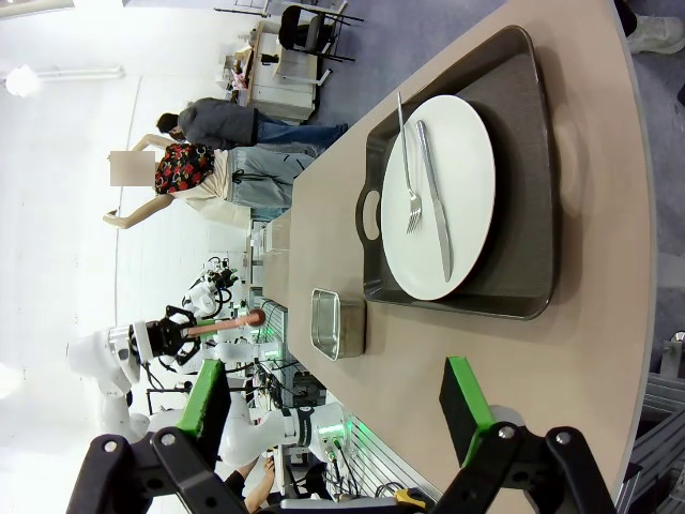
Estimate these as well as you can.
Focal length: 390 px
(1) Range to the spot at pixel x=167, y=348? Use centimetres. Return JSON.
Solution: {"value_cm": 72}
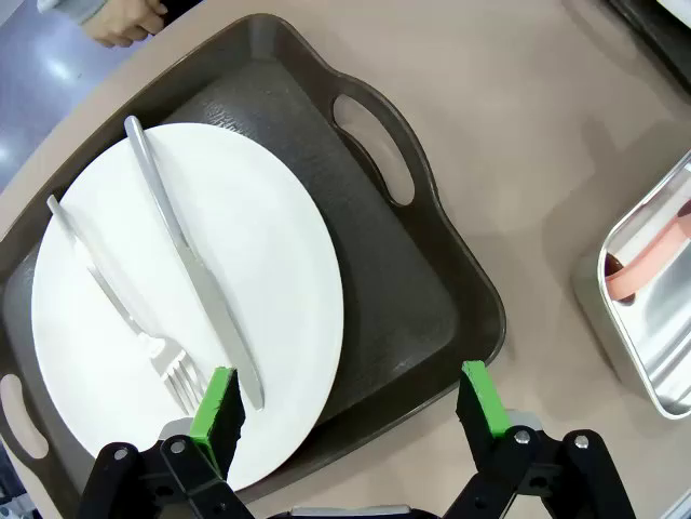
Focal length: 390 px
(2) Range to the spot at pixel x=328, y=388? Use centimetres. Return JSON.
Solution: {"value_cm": 22}
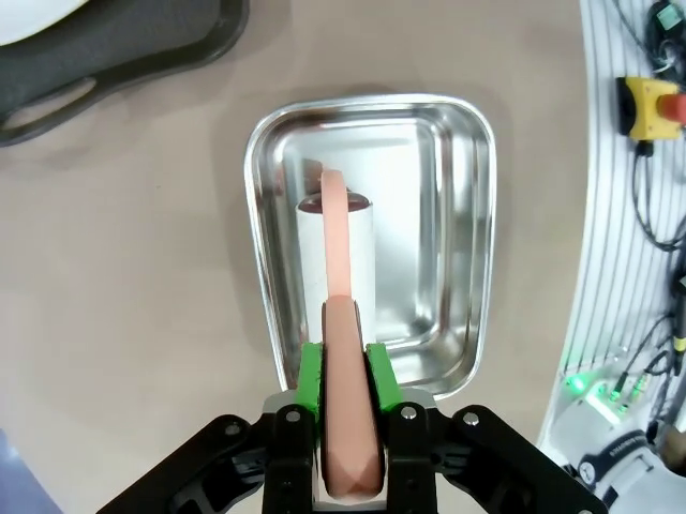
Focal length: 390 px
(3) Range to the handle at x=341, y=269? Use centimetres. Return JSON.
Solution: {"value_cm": 17}
